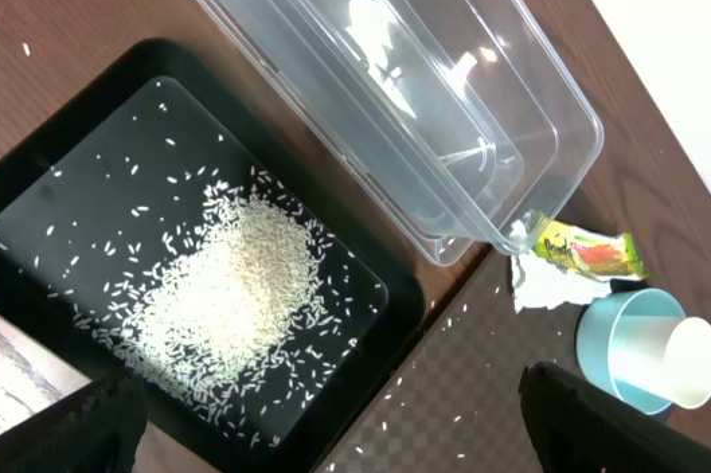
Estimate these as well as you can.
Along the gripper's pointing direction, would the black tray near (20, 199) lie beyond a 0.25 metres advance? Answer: no
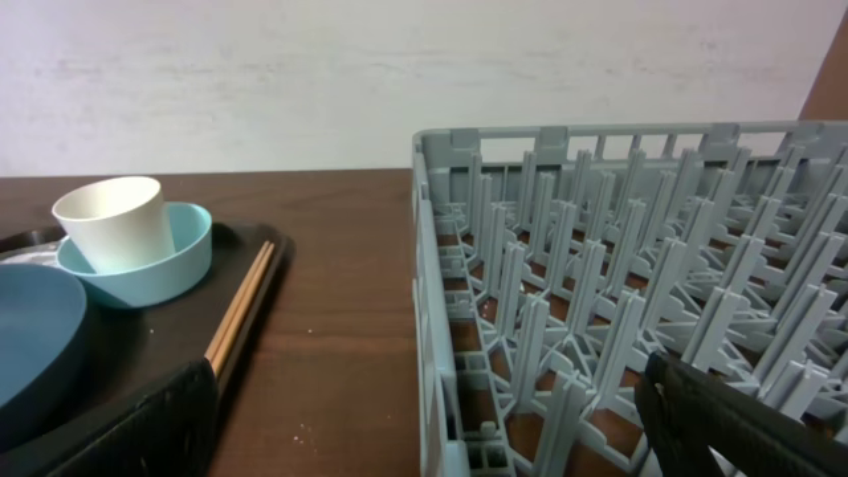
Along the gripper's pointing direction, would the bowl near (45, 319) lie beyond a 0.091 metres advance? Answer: yes
